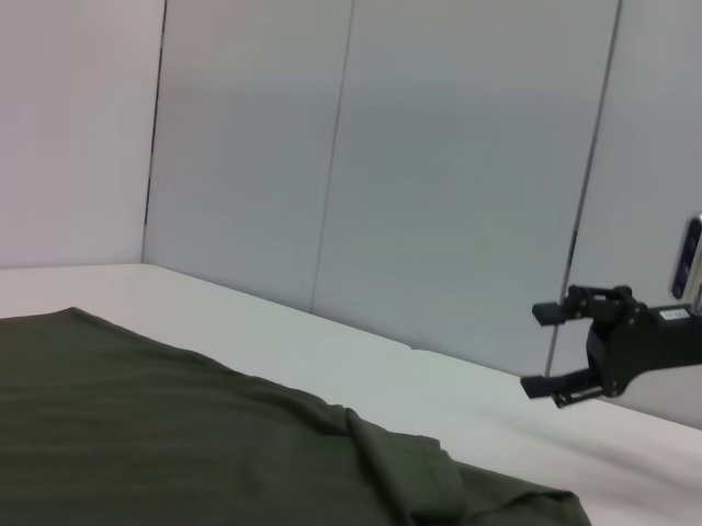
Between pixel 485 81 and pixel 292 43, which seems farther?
pixel 292 43

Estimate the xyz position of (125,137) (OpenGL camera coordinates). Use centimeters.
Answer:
(-36.2, 21.6, -111.6)

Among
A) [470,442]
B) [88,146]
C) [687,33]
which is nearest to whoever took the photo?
[470,442]

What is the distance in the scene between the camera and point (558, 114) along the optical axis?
81.9 cm

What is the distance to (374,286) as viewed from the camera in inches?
38.18

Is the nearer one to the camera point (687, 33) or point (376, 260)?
point (687, 33)

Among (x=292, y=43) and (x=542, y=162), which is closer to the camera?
(x=542, y=162)

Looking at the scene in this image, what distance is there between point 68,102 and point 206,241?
29.8 centimetres

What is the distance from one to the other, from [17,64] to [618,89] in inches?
31.26

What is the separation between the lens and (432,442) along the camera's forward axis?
1.947 ft

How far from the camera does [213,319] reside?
2.982 feet

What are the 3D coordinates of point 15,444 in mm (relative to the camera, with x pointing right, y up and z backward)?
(-236, -128, -487)

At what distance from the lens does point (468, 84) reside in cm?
87.5

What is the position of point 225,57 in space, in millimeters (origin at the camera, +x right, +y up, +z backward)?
(-189, 337, -1077)

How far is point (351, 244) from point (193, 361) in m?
0.344

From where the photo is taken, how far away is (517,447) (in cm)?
62.5

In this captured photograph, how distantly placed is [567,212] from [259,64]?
52.6 cm

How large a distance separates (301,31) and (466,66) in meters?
0.272

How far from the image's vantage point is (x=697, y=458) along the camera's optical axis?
2.190ft

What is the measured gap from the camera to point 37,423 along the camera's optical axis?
0.527 meters

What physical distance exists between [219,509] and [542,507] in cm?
22.8

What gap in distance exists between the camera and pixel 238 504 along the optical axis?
1.475 ft

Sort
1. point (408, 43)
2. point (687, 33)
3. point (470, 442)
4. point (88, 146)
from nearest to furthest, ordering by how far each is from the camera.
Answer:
point (470, 442) < point (687, 33) < point (408, 43) < point (88, 146)
